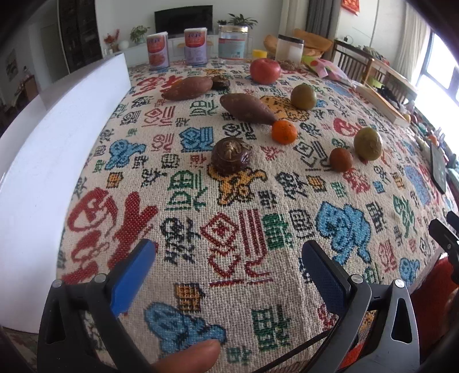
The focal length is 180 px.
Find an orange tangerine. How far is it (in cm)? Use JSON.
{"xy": [284, 131], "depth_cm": 19.8}
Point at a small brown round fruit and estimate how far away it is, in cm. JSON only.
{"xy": [340, 160], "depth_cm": 17.8}
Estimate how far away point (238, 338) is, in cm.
9.5
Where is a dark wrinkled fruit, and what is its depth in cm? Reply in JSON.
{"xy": [231, 155], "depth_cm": 17.0}
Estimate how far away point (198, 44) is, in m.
0.360
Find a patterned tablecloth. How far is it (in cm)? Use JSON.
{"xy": [229, 229], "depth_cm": 14.7}
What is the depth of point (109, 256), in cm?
12.5
